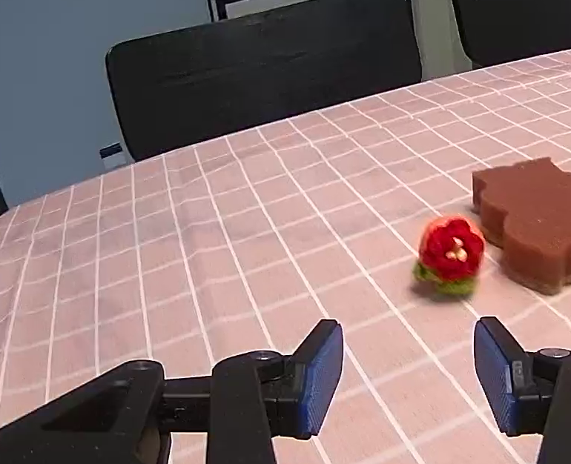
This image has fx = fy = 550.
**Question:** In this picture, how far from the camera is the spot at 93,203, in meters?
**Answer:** 0.581 m

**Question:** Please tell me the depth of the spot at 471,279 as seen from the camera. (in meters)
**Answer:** 0.325 m

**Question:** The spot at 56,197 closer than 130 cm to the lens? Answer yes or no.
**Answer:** yes

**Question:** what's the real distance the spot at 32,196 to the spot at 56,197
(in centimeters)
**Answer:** 148.0 cm

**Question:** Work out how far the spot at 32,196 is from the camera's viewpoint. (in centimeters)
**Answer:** 193.3 cm

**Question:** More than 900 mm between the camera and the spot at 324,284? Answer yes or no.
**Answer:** no

